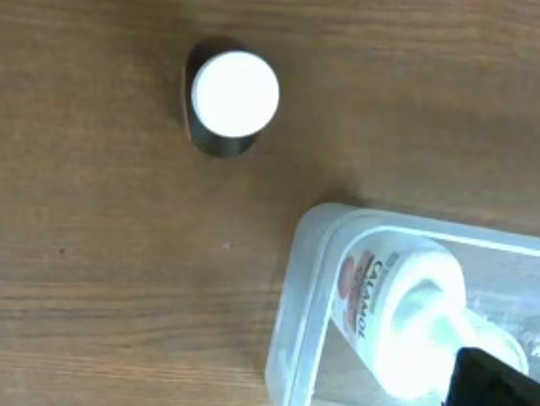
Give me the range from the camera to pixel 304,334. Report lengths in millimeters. 262 millimeters
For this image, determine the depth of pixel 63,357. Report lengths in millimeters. 332 millimeters
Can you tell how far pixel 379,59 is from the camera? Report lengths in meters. 0.336 meters
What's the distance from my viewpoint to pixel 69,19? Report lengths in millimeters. 307 millimeters
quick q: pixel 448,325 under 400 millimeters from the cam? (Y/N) Y
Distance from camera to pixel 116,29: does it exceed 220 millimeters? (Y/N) Y
